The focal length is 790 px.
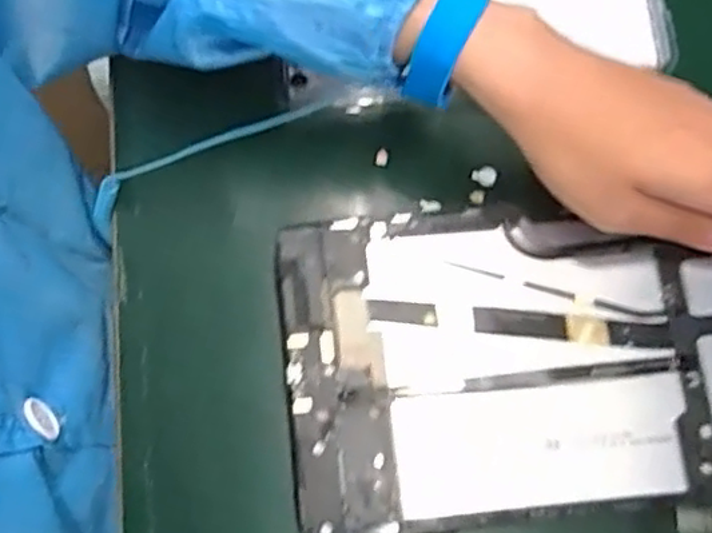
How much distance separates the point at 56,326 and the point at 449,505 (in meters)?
0.199

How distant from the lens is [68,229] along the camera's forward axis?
0.409 meters

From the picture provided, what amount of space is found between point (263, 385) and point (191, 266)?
7.6 centimetres

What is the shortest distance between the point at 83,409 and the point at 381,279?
156mm

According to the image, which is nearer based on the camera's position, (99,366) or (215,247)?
(99,366)

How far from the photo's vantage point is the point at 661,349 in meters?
0.385

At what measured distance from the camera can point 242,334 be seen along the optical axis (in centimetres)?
42.0

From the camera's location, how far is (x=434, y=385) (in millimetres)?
378

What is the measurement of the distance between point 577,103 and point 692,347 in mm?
132

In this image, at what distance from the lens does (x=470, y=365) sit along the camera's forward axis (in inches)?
15.03

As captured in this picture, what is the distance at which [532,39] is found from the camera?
0.358 metres

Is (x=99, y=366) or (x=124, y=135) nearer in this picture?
(x=99, y=366)

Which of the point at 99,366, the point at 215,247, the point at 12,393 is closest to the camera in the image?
the point at 12,393

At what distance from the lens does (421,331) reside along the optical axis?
38.5 cm

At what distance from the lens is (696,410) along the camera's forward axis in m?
0.380

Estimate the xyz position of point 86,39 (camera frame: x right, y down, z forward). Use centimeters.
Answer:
(-13.3, -11.1, 38.3)

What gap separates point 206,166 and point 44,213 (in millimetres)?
92

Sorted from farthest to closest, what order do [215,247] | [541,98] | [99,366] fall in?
[215,247] → [99,366] → [541,98]

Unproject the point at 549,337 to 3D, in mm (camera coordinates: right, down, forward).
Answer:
(92, 34, 388)

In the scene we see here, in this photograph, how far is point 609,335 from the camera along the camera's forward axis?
1.278 feet

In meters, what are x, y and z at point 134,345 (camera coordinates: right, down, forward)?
(-0.117, 0.041, 0.407)

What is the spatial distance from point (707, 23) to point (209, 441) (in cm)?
36.3
